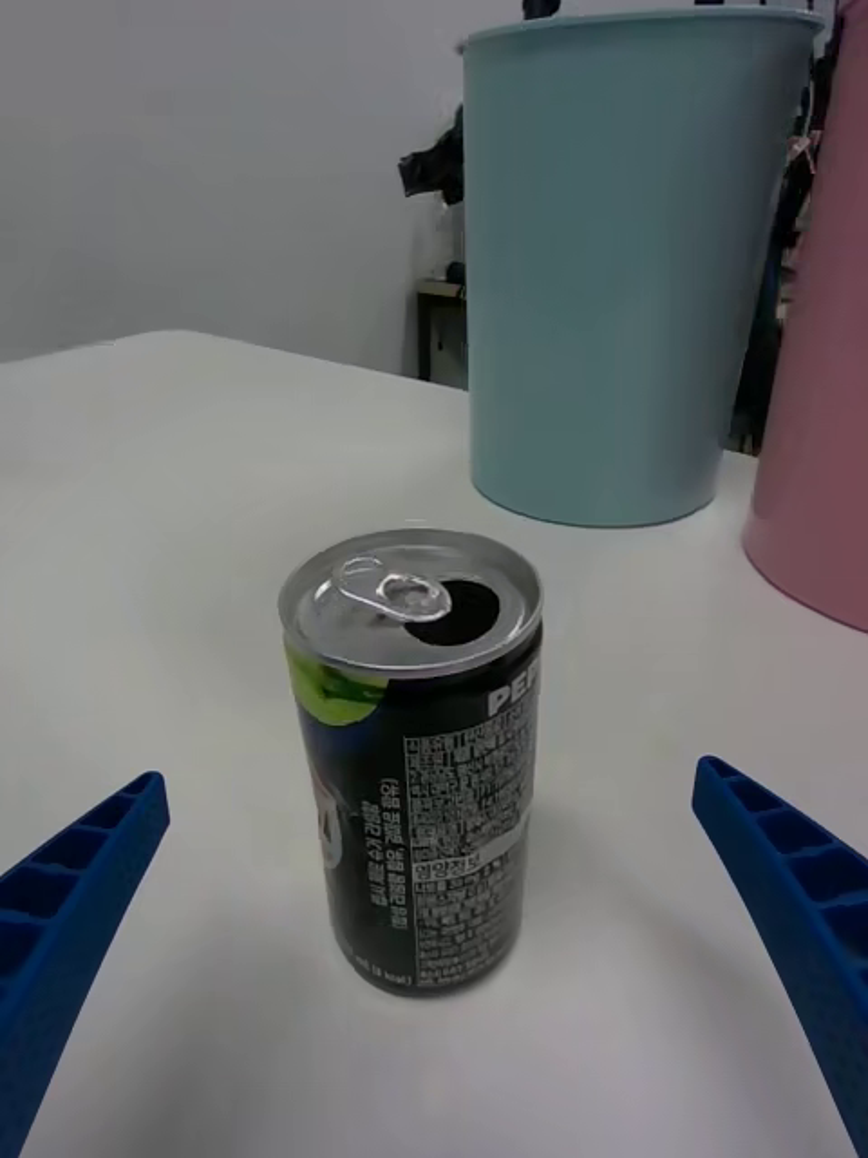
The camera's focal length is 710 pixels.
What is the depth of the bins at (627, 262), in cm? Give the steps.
Physical span ~ 21.9 cm
Edges: (614, 527), (640, 13)
Apparent span = sqrt((640 - 614)**2 + (527 - 13)**2) = 515 px
Distance = focal length * physical span / apparent span = 710 * 21.9 / 515 = 30.2 cm
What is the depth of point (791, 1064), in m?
0.158
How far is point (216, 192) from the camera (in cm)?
137.1
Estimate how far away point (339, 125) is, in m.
1.523
